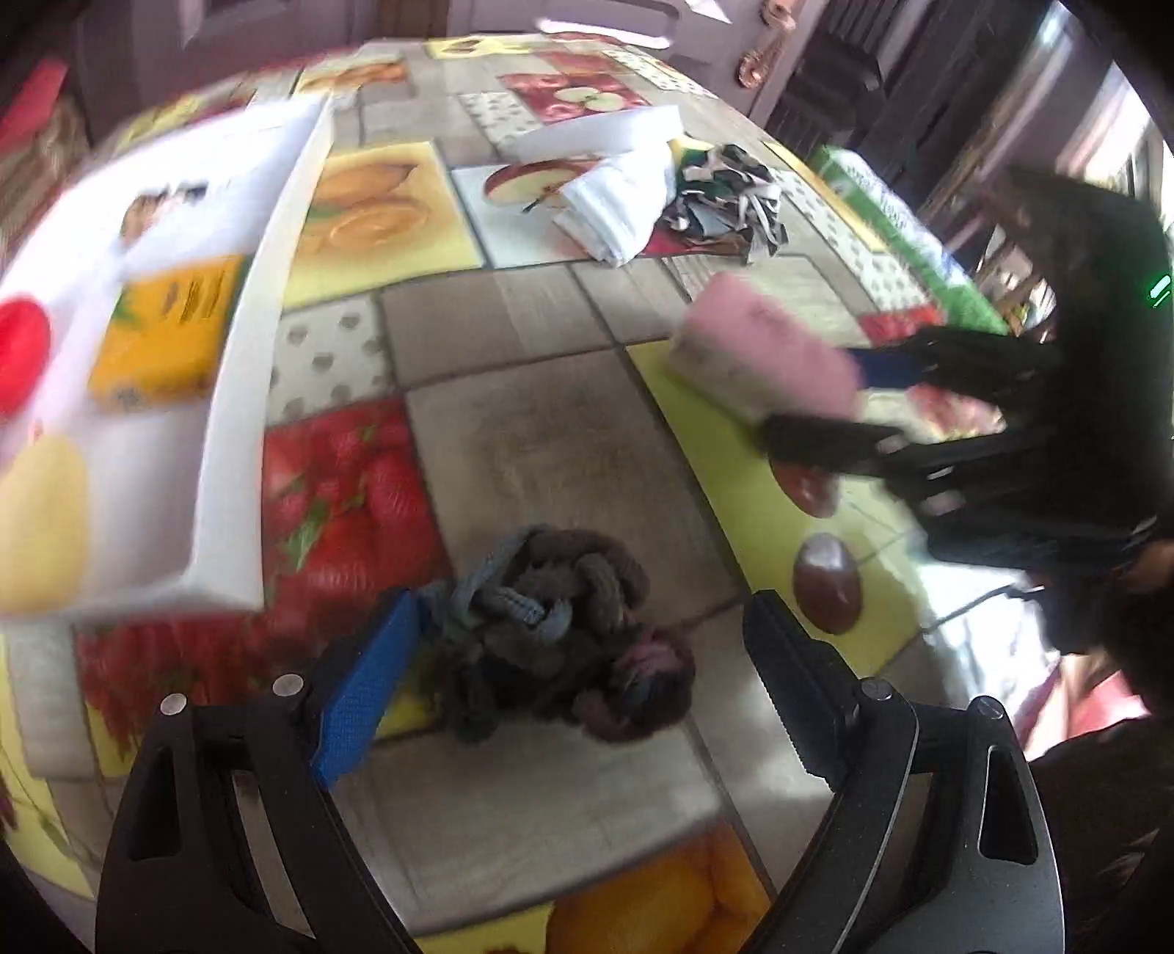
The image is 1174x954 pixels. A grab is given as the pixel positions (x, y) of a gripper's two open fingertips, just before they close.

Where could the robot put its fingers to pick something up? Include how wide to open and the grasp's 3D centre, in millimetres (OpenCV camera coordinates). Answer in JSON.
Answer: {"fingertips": [[497, 509], [621, 782]], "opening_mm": 85, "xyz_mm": [-6, 45, 115]}

